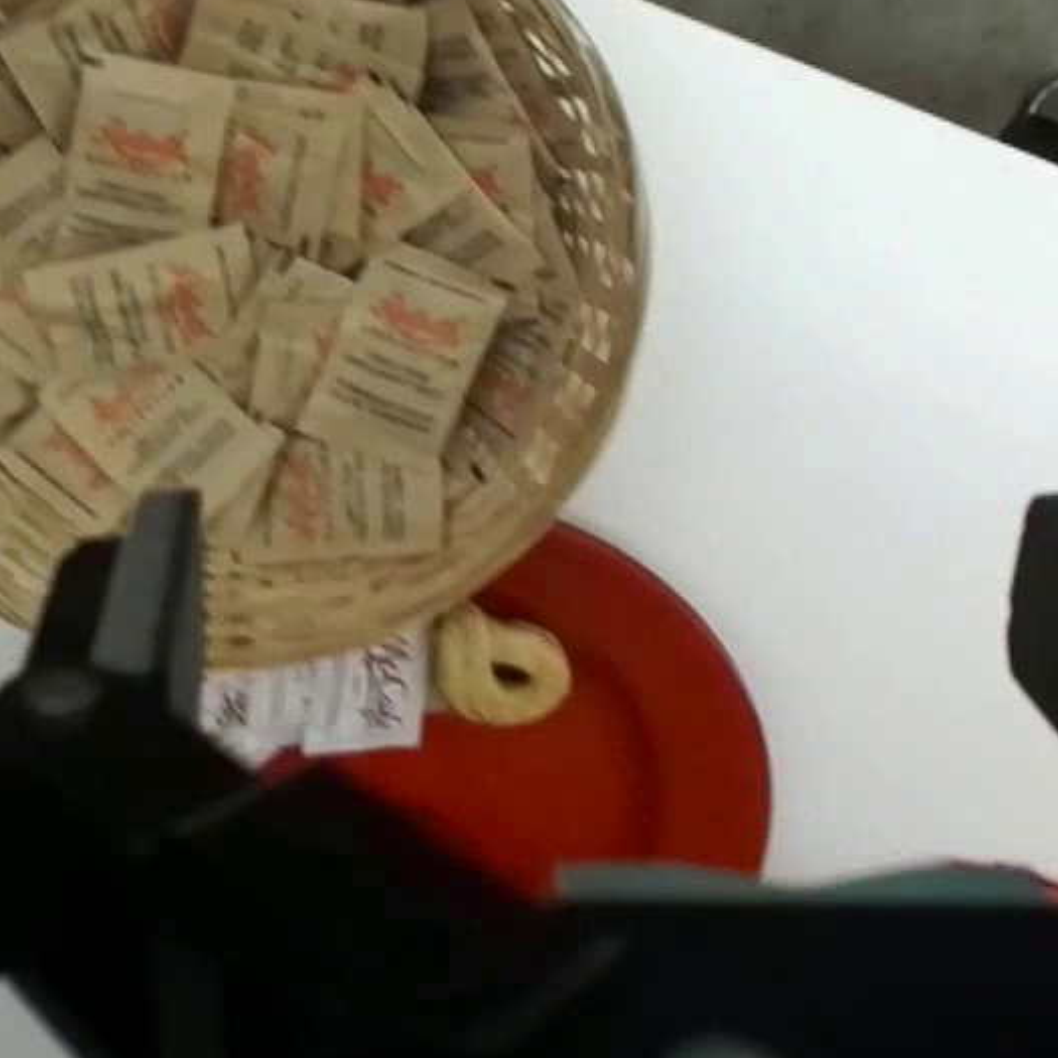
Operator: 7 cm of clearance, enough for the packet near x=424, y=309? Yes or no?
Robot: yes
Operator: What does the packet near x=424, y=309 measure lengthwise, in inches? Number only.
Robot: 2.4
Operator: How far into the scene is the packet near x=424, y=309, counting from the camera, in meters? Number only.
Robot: 0.427
